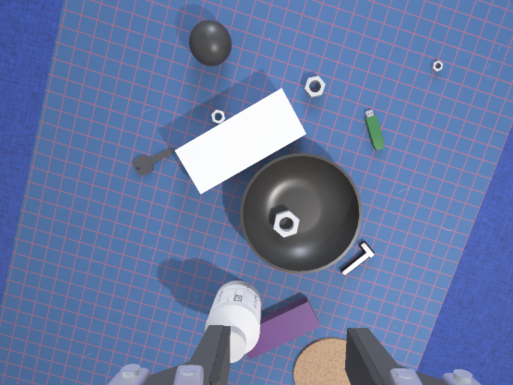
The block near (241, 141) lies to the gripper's left.
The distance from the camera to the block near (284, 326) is 45.4cm.
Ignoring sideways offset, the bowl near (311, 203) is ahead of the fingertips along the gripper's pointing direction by 31.2cm.
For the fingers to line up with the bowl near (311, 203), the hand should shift 4.5cm to the right.
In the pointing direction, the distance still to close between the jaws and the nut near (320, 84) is 30.4cm.
